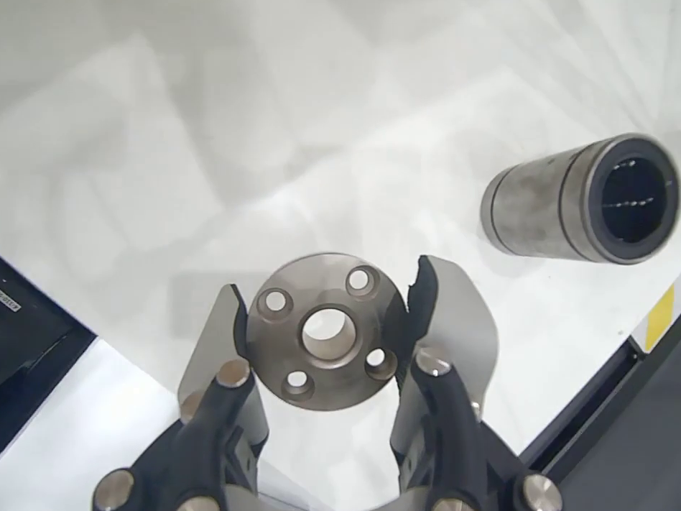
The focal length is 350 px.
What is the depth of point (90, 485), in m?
0.430
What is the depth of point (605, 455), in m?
0.480
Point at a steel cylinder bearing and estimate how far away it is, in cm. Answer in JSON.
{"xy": [575, 199], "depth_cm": 13.2}
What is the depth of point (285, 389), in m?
0.113
